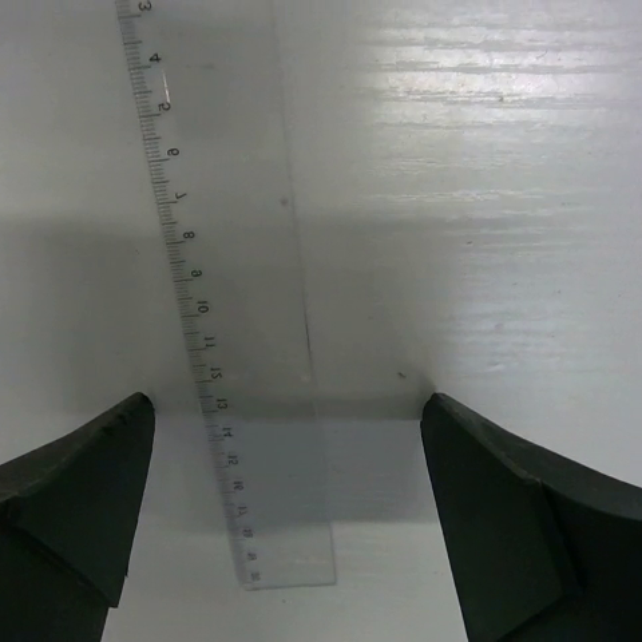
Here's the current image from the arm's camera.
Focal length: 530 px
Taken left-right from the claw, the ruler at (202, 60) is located 18mm to the left.
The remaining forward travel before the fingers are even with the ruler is 37mm.
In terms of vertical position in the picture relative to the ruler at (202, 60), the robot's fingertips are further down.
